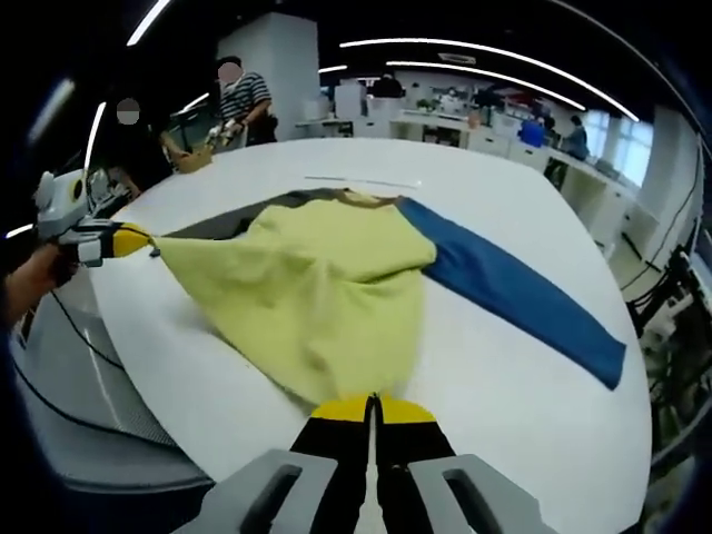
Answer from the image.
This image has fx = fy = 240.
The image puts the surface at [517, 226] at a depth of 35.0 centimetres.
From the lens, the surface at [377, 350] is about 19.2 centimetres away.
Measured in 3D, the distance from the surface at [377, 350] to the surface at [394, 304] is 6.0 centimetres.
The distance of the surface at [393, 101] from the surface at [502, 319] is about 240.5 centimetres.
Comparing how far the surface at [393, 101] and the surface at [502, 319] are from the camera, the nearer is the surface at [502, 319].
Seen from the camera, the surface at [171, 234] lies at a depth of 40.1 centimetres.
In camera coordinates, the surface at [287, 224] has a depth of 35.2 centimetres.
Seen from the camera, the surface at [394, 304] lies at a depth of 23.7 centimetres.
